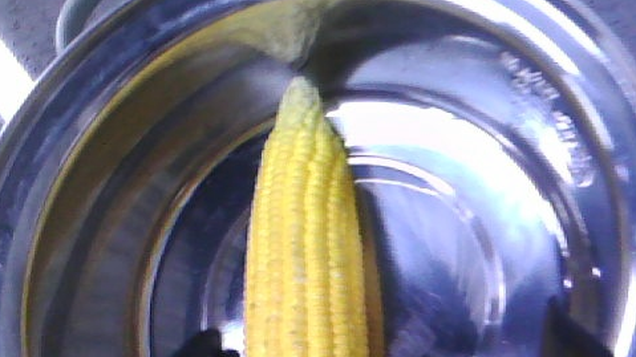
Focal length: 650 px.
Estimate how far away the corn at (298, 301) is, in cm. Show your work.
Actual size ≈ 4.5 cm
Endpoints: (246, 301), (364, 302)
Apparent size = √((364 - 246)² + (302 - 301)²) = 118 px
Distance = focal length × actual size / apparent size = 650 × 4.5 / 118 = 24.8 cm
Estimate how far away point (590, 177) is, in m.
0.217
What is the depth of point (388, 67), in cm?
28.3
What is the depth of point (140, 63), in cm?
25.1
